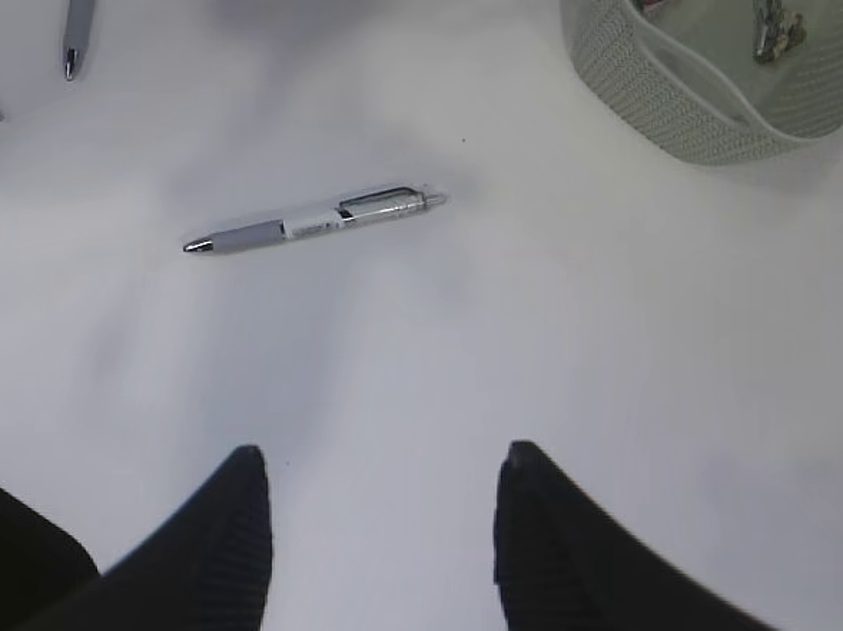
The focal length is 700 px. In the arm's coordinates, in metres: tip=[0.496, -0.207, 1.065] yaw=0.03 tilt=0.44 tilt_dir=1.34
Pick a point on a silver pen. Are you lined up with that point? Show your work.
Silver pen: pixel (395, 203)
Where the gripper would land: (312, 361)
Gap right in the image ≈ 0.048 m
Gap up in the image ≈ 0.090 m
Image right, in the arm's axes = (cos(yaw), sin(yaw)) = (cos(0.03), sin(0.03)) = (1.000, 0.030)
Image up, in the arm's axes = (-sin(yaw), cos(yaw)) = (-0.030, 1.000)
Move = gap right × image right + gap up × image up = 0.048 × (1.000, 0.030) + 0.090 × (-0.030, 1.000) = (0.045, 0.091) m
Goal = tip + move = (0.496, -0.207) + (0.045, 0.091) = (0.541, -0.116) m
Distance to move = √(0.045² + 0.091²) = 0.102 m
Lined up (within 0.02 m)? 0.102 ≥ 0.02, so no
